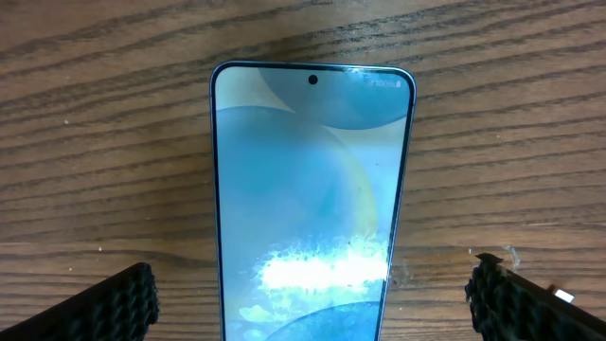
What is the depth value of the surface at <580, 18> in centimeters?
11.3 cm
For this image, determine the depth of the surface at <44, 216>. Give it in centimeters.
13.7 cm
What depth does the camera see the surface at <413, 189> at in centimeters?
13.3 cm
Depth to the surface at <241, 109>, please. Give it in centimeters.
11.5 cm
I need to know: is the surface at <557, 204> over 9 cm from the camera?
yes
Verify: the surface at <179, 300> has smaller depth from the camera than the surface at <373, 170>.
no
